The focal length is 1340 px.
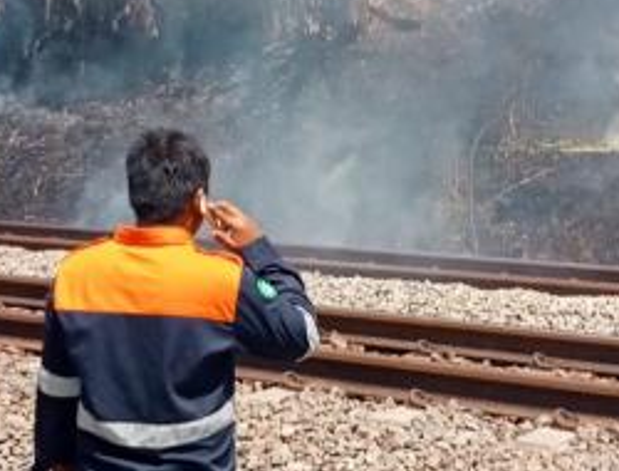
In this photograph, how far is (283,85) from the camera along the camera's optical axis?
1747 centimetres

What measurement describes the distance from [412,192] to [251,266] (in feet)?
38.5

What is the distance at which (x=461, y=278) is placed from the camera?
10426mm

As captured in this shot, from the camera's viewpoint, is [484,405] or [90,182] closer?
[484,405]

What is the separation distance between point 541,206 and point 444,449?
8636 millimetres

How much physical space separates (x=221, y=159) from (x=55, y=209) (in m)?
2.15

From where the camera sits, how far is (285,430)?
604cm

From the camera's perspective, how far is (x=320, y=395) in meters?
6.64

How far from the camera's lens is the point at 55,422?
3.40 metres

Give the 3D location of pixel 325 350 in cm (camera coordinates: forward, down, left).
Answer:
(707, 60, -8)

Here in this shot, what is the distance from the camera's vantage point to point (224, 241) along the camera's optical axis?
3.48m

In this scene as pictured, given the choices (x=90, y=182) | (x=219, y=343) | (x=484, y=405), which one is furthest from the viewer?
(x=90, y=182)

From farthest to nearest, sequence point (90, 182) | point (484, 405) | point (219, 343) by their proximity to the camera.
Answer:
point (90, 182), point (484, 405), point (219, 343)

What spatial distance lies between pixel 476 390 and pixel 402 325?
1.72 metres

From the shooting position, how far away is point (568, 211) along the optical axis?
538 inches

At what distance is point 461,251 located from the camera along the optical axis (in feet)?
45.9

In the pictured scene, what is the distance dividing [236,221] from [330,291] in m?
6.72

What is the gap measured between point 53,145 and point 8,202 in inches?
46.3

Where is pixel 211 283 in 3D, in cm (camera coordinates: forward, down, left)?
(320, 11, 23)

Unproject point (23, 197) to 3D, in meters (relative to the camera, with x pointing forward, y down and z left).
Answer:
(17.19, -0.49, 3.66)

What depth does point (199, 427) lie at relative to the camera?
10.8ft

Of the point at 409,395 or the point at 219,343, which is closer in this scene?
the point at 219,343

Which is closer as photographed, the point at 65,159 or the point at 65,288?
the point at 65,288
